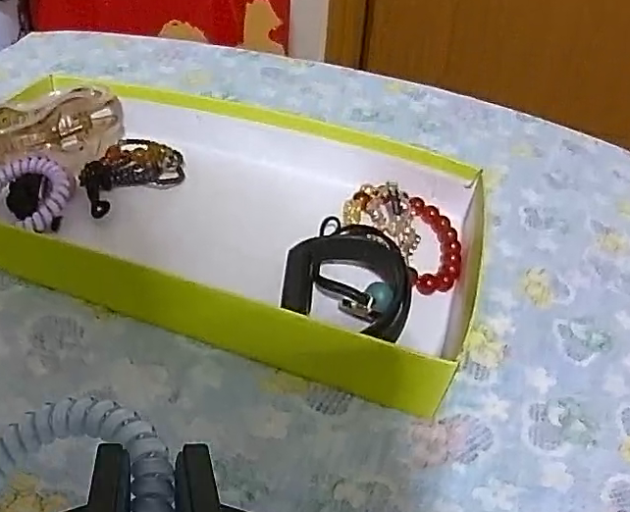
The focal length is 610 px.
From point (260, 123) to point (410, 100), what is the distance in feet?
0.547

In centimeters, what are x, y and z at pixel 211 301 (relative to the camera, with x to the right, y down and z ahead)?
(-3.8, 1.7, 22.1)

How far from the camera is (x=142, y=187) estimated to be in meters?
0.317

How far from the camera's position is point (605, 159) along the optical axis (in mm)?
445

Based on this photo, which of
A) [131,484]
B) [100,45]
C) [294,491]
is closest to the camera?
[131,484]

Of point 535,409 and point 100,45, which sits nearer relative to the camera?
point 535,409

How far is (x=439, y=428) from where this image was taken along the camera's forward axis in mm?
223

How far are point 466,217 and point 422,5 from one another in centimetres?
80.9

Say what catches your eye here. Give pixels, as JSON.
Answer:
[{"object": "pale blue spiral hair tie", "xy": [41, 430]}]

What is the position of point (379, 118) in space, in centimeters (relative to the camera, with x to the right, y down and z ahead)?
(4.9, -9.8, 42.8)

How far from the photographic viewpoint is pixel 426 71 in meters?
1.086

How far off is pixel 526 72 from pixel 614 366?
3.173 ft

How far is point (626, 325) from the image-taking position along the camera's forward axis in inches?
11.44

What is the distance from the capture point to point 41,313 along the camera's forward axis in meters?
0.237

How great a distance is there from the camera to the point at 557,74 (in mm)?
1105

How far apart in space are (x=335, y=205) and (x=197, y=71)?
0.206 m

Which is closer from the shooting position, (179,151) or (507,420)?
(507,420)

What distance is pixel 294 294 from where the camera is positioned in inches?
9.58
